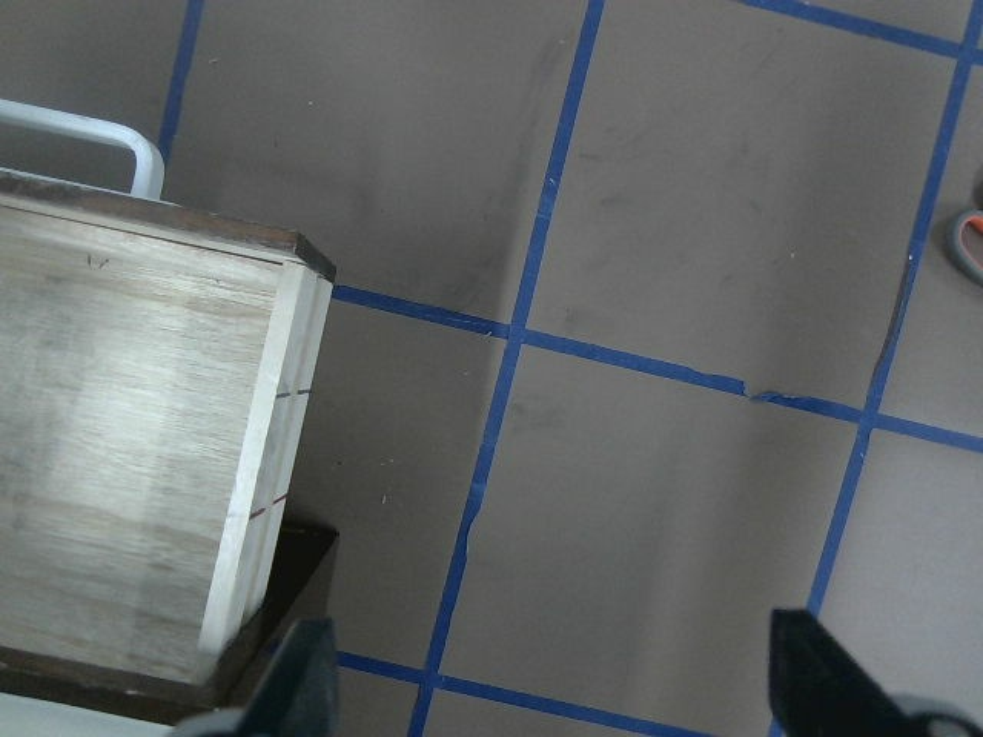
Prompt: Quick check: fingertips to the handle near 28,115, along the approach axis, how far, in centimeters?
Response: 16.1 centimeters

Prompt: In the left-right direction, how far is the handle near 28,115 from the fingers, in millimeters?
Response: 215 millimeters left

